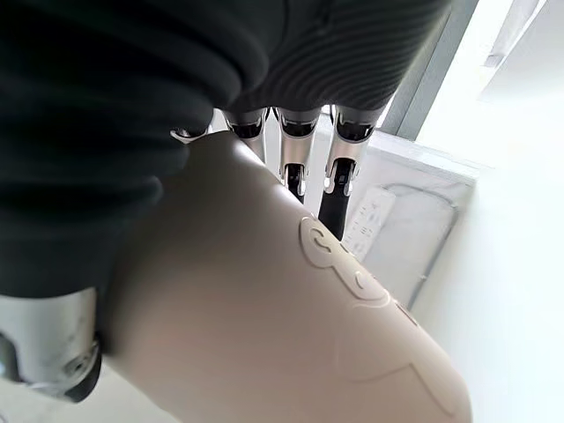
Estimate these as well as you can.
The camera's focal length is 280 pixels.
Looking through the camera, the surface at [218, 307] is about 3.0 inches away.
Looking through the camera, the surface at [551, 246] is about 10.0 inches away.
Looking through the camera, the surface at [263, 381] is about 3.1 inches away.
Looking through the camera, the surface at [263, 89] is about 3.0 inches away.
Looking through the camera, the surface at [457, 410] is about 3.3 inches away.
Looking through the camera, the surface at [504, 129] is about 23.9 inches away.
